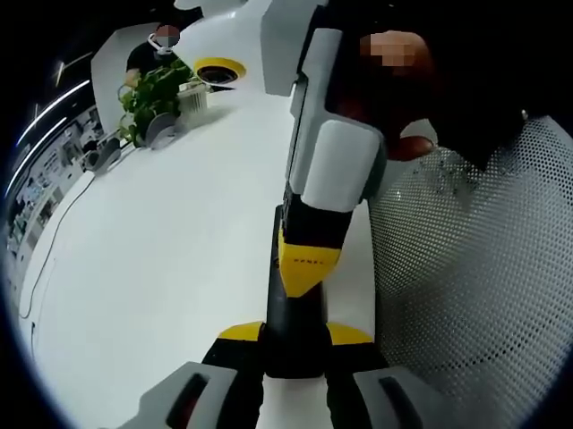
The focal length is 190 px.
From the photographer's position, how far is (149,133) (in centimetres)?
32.5

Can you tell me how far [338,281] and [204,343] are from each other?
0.12 m

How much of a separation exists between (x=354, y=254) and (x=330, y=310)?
5.6 centimetres

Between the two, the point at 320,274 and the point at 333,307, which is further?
the point at 333,307

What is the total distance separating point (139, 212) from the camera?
0.675 ft

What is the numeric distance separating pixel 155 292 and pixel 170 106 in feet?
1.66

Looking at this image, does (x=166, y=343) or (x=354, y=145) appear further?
(x=166, y=343)

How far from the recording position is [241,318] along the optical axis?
0.13 m

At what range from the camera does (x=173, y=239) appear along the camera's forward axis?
174mm

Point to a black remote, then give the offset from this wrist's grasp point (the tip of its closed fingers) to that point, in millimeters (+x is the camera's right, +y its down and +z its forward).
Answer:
[295, 317], offset (3, 3, -19)

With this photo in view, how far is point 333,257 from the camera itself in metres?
0.09

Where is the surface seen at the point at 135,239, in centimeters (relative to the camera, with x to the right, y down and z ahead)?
(-19.9, 1.4, 17.3)

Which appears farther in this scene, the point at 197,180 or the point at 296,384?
the point at 197,180

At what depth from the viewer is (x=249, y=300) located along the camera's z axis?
13.5 cm

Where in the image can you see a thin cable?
(53, 241)

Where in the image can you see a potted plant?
(155, 94)

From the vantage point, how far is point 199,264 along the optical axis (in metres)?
0.16

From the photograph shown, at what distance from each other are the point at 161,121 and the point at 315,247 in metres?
0.51

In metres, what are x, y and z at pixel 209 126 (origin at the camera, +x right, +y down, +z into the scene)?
(-0.236, -0.279, 0.423)

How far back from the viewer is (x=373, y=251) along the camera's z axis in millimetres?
170
